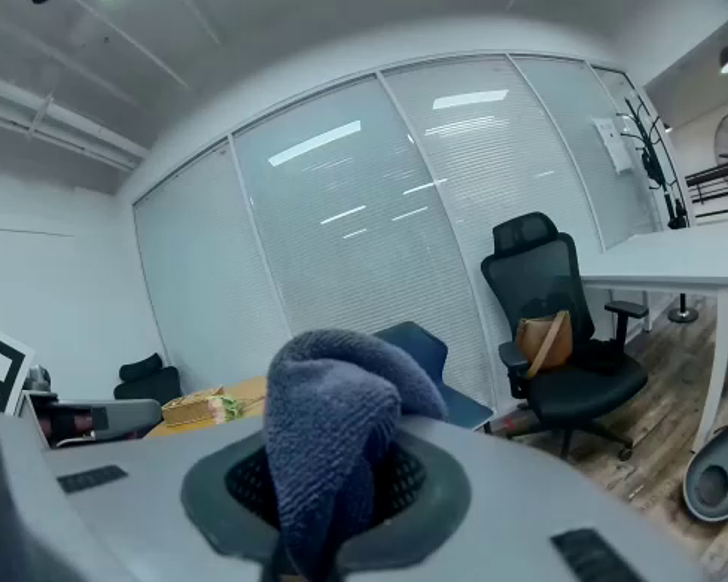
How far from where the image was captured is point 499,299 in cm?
105.9

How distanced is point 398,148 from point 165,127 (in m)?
1.84

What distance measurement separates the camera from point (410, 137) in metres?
1.15

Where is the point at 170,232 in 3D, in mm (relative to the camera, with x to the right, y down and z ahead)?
(-1337, -410, 1205)

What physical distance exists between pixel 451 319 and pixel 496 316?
0.875 ft

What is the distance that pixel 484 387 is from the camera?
1.22m

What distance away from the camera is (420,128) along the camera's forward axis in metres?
1.15

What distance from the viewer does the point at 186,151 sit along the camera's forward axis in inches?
45.84

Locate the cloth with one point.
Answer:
(325, 433)

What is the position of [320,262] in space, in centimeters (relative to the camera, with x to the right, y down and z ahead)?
(-23.6, -15.5, 120.8)

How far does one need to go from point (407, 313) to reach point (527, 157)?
4.047ft

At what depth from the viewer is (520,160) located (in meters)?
1.14

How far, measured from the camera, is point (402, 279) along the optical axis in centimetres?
120.1

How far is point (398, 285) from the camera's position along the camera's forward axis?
1203mm

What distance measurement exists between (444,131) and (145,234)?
2187 mm
